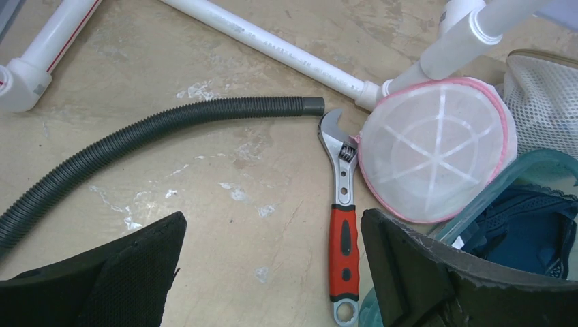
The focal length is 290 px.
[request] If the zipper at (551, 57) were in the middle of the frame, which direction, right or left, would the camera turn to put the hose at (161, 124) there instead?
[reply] left
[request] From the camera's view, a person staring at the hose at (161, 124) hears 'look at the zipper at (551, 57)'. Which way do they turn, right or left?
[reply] right
